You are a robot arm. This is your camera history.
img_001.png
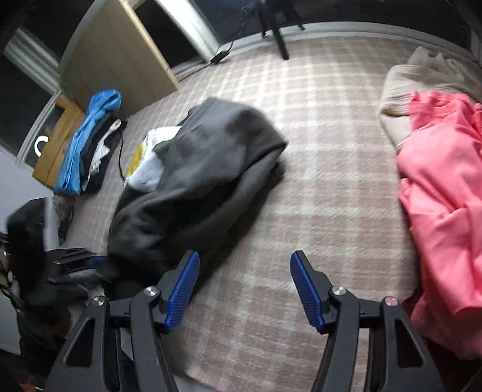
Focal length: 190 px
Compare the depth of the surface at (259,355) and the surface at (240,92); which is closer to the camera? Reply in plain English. From the camera's viewpoint, the closer of the surface at (259,355) and the surface at (240,92) is the surface at (259,355).
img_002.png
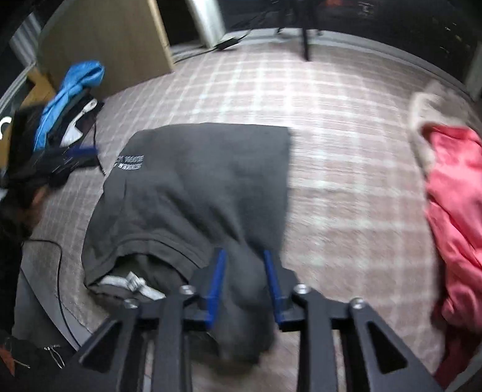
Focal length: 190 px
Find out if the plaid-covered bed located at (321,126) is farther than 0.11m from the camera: yes
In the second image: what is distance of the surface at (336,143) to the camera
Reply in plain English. In camera coordinates, the surface at (336,143) has a depth of 0.203m.
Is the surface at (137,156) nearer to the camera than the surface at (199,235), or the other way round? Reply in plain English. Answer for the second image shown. Between the surface at (199,235) and the surface at (137,156), the one closer to the camera is the surface at (199,235).
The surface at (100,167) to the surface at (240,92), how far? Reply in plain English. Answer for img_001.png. The distance from the surface at (100,167) to the surface at (240,92) is 0.443m.
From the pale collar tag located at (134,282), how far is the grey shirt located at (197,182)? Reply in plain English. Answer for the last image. The distance of the pale collar tag located at (134,282) from the grey shirt located at (197,182) is about 0.110m.
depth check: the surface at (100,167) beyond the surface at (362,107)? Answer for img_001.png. yes
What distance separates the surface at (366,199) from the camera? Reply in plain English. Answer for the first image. The surface at (366,199) sits 0.138m from the camera.
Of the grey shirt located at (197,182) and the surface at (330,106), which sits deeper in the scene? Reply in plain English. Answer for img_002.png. Of the pair the grey shirt located at (197,182) and the surface at (330,106), the one farther out is the surface at (330,106).
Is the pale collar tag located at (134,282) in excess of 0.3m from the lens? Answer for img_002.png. no
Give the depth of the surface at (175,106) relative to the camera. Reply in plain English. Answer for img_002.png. Seen from the camera, the surface at (175,106) lies at a depth of 0.290m.
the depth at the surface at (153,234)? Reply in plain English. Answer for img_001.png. By my estimate, the surface at (153,234) is 0.151m from the camera.
